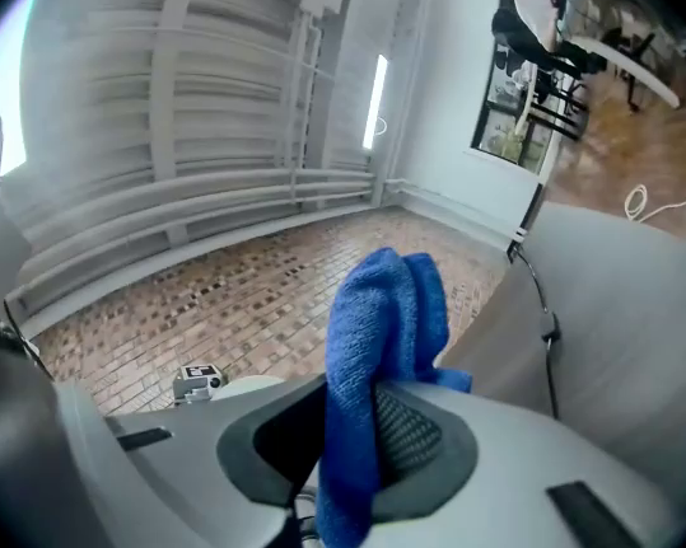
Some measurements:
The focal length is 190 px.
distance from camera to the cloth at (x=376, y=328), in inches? About 3.8 inches.
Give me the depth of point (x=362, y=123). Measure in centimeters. About 260.6 centimeters.
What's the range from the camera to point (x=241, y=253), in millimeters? About 1363 millimeters.
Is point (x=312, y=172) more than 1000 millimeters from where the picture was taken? Yes.
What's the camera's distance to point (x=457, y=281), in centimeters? About 153.3 centimeters.
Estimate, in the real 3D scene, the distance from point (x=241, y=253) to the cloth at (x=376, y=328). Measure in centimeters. About 150.5 centimeters.
